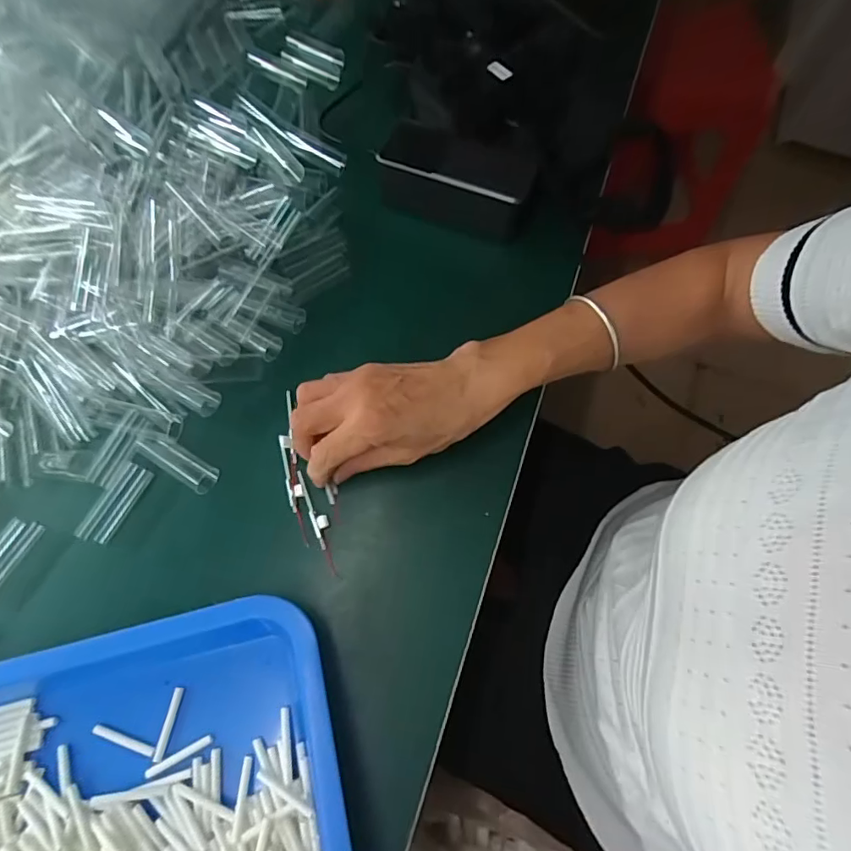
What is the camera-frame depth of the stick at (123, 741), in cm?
30.6
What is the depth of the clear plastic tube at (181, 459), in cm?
36.3
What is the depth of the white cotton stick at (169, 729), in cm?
30.8
